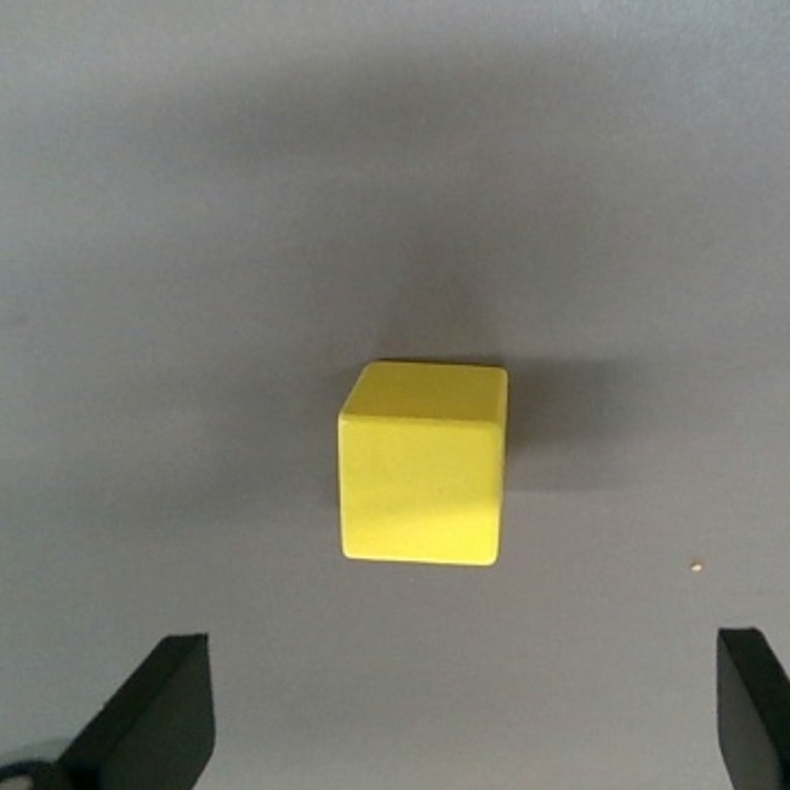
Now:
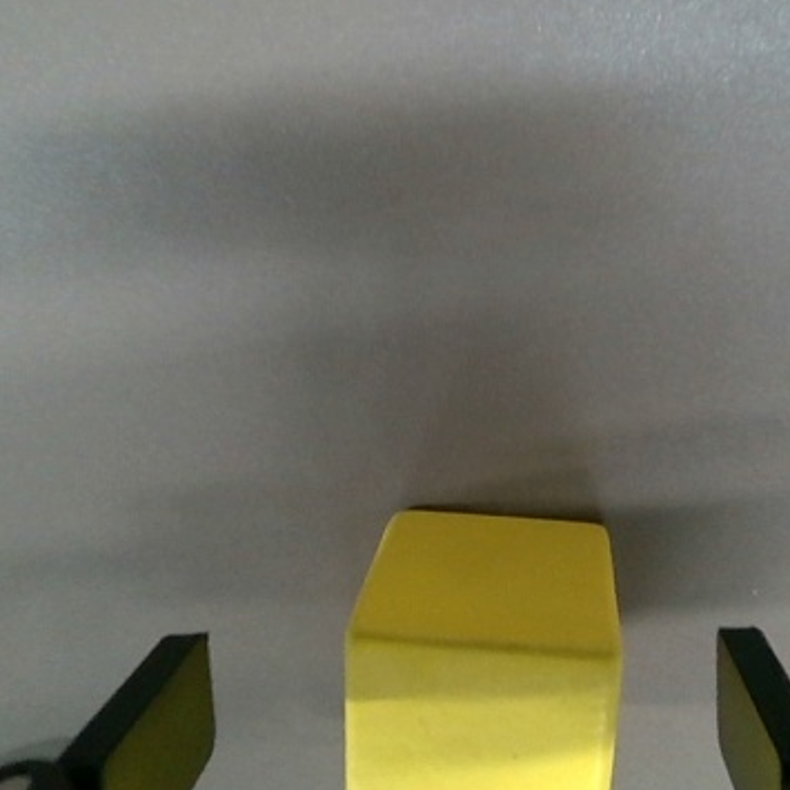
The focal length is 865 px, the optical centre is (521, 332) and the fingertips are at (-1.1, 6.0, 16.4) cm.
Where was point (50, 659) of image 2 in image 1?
[149, 461]
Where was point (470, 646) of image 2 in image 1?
[413, 422]
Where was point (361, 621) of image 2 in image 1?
[349, 410]
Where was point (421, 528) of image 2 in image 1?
[385, 371]
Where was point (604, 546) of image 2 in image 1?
[504, 379]
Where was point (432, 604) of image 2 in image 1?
[391, 404]
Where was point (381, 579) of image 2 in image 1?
[359, 395]
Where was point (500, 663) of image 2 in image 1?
[431, 432]
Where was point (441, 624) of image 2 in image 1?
[396, 413]
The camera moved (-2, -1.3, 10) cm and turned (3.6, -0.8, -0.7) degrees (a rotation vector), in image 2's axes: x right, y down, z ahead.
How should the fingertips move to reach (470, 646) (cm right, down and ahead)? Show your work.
Same point in image 1: (413, 422)
Lens distortion: small
Without the rotation = (413, 422) rotated by (-3.6, 0.8, 0.7) degrees = (423, 476)
Disparity in y = 476 - 646 = -170 px
Pixels from centre = 476 - 332 = 144 px
Depth = (focal length * move down - pixels from centre * move ahead) / disparity = (865 * (-1.3) - 144 * 10) / (-170) = (-1124.5 - 1440) / (-170) = -2564.5 / (-170) = 15.1 cm
Right of the camera = (x - centre x) * depth / focal length = (470 - 521) * 15.1 / 865 = -0.9 cm
Down from the camera = (y - centre y) * depth / focal length = (646 - 332) * 15.1 / 865 = 5.5 cm
Offset = (right, down, depth) - fingertips = (-0.9, 5.5, 15.1) - (-1.1, 6.0, 16.4) = (0.2, -0.5, -1.3) cm
Between the fingers? yes
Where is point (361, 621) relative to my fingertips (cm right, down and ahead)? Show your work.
Same point in image 1: (349, 410)
Lens distortion: small
Without the rotation = (349, 410) rotated by (-3.6, 0.8, 0.7) degrees = (359, 463)
Disparity in y = 463 - 621 = -158 px
Pixels from centre = 463 - 332 = 131 px
Depth = (focal length * move down - pixels from centre * move ahead) / disparity = (865 * (-1.3) - 131 * 10) / (-158) = (-1124.5 - 1310) / (-158) = -2434.5 / (-158) = 15.4 cm
Right of the camera = (x - centre x) * depth / focal length = (361 - 521) * 15.4 / 865 = -2.8 cm
Down from the camera = (y - centre y) * depth / focal length = (621 - 332) * 15.4 / 865 = 5.1 cm
Offset = (right, down, depth) - fingertips = (-2.8, 5.1, 15.4) - (-1.1, 6.0, 16.4) = (-1.7, -0.9, -1.0) cm
Between the fingers? yes
